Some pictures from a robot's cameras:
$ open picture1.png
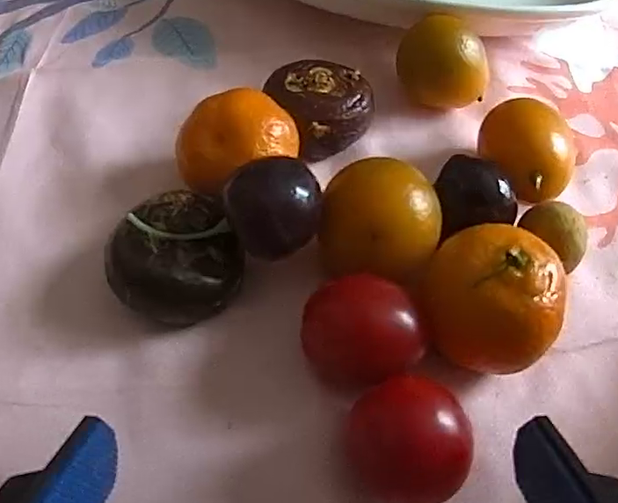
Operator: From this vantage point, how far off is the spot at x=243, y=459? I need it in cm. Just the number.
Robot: 13.1
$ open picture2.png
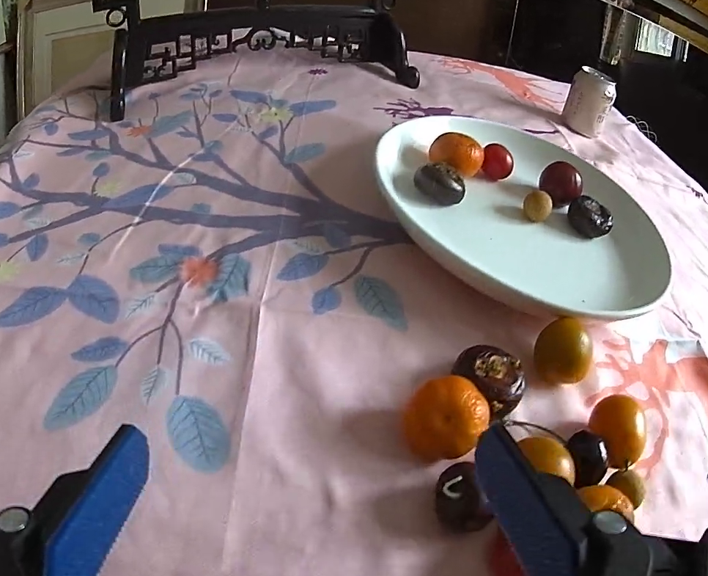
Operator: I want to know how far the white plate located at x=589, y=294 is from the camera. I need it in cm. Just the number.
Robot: 29.4
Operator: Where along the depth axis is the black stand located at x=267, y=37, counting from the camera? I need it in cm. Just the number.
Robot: 51.2
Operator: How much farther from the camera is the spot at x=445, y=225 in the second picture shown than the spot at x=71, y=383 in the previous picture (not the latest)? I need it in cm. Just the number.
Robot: 18.1
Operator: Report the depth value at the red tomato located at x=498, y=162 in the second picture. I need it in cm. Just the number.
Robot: 37.1
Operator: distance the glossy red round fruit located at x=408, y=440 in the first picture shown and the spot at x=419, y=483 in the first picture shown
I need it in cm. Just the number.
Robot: 1.1
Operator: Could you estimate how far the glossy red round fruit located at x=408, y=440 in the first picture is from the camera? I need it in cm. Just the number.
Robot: 11.2
